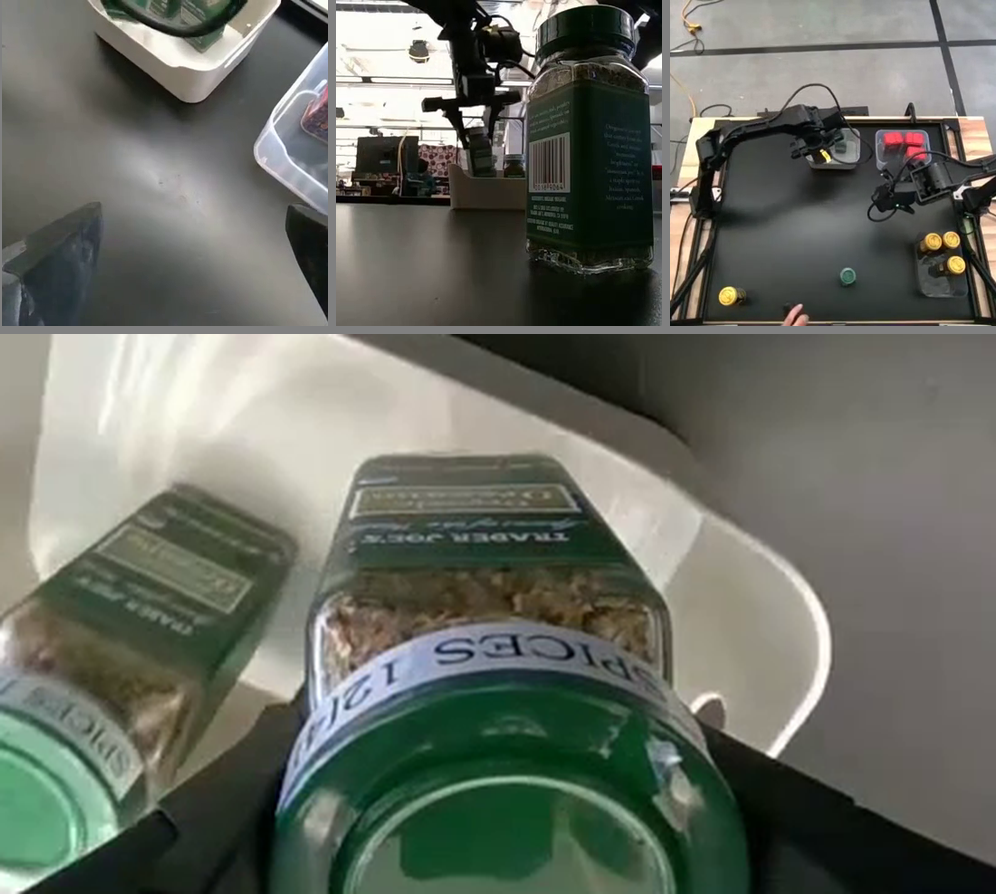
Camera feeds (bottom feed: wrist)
Estimate the camera's range to the green-lidded jar at (497, 873).
Approx. 7.2cm
Is it the spot at (714, 802) or the spot at (8, 591) that's farther from the camera?
The spot at (8, 591)
How much farther from the viewer is the spot at (75, 342) than the spot at (785, 823)?
Approx. 12.4cm
What's the camera's distance to the spot at (737, 789)?
Approx. 8.1cm
I'm wondering how far the spot at (909, 425) is from the spot at (737, 789).
Approx. 14.8cm
Estimate, in the real 3D scene, the distance from the green-lidded jar at (497, 873) to the spot at (714, 802).
Approx. 2.0cm
